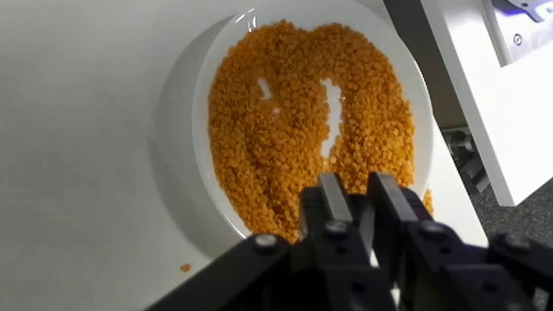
The z-distance from the camera to point 539,140 is 72.5 centimeters.
Of point 130,199 and point 430,276, the one in front from the camera's view is point 430,276.
Point 242,121 lies at roughly 30.7 centimeters from the camera.
When point 268,66 and point 18,210 are compared by camera distance, the farther is point 268,66.
